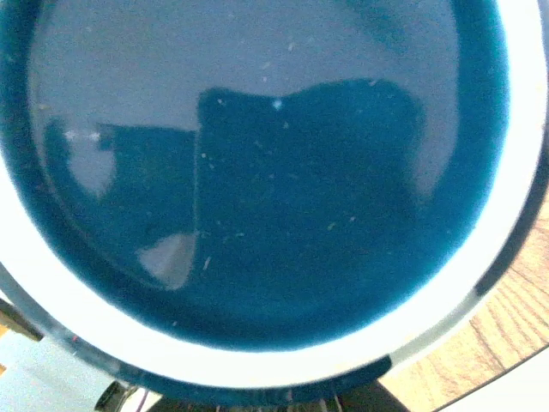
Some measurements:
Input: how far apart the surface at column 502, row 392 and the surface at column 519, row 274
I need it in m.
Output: Approx. 0.110 m.
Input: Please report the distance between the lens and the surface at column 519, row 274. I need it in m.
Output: Approx. 0.303 m.
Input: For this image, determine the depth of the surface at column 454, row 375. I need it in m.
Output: Approx. 0.280 m.
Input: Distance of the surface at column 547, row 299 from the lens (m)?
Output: Approx. 0.270 m.
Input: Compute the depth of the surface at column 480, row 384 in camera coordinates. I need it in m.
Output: Approx. 0.261 m.
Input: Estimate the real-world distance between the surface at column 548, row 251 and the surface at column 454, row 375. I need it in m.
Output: Approx. 0.141 m.
